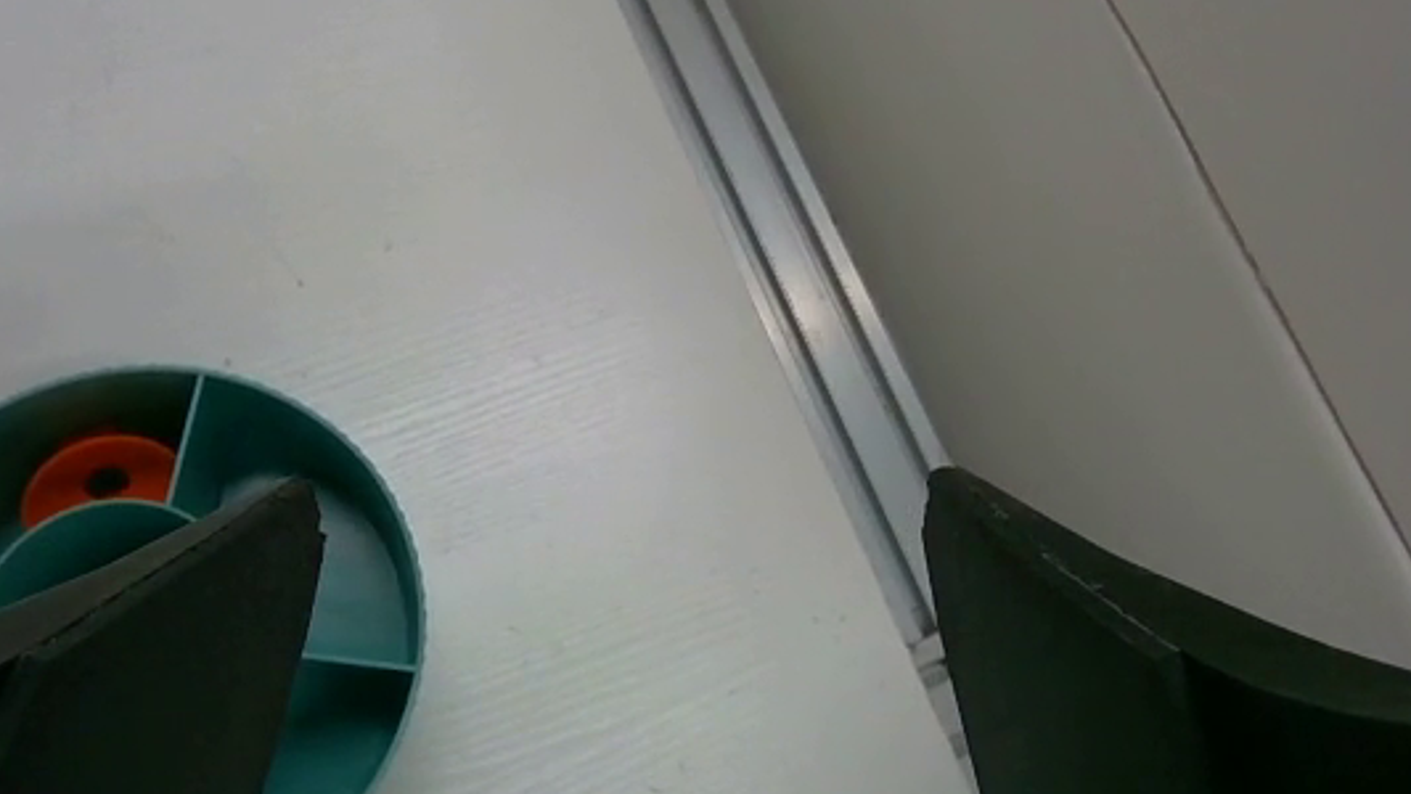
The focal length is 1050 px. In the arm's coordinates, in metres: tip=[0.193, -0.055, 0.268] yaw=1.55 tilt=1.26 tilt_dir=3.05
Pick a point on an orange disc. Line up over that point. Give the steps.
Orange disc: at (101, 469)
Spot straight below the gripper: (484, 667)
Error right in the image ≈ -0.121 m
Error up in the image ≈ 0.048 m
Image right, in the arm's axes = (cos(yaw), sin(yaw)) = (cos(1.55), sin(1.55)) = (0.021, 1.000)
Image up, in the arm's axes = (-sin(yaw), cos(yaw)) = (-1.000, 0.021)
Move = error right × image right + error up × image up = -0.121 × (0.021, 1.000) + 0.048 × (-1.000, 0.021) = (-0.051, -0.120) m
Target = tip + move = (0.193, -0.055) + (-0.051, -0.120) = (0.142, -0.175) m
Distance to move = √((-0.051)² + (-0.120)²) = 0.130 m
Lined up before the move (within 0.02 m)? 0.130 ≥ 0.02, so no
